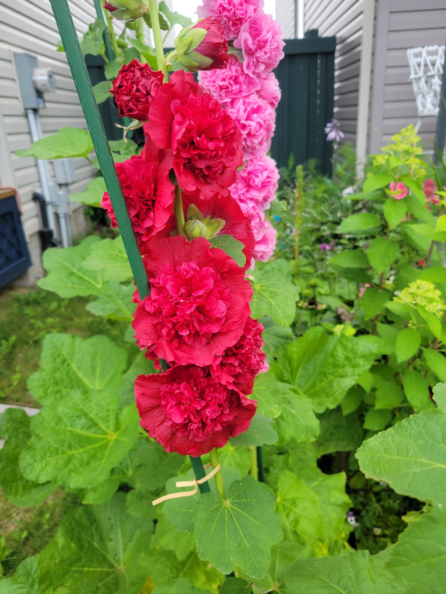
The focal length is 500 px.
far object the dark green wooden fence at x=306, y=101 vs the red hollyhock flower at x=191, y=301 = The dark green wooden fence.
distance from camera to the pink shrub flower at x=260, y=44 = 709 mm.
Euclidean distance pixel x=64, y=354 to the red hollyhock flower at x=191, y=301 = 554 mm.
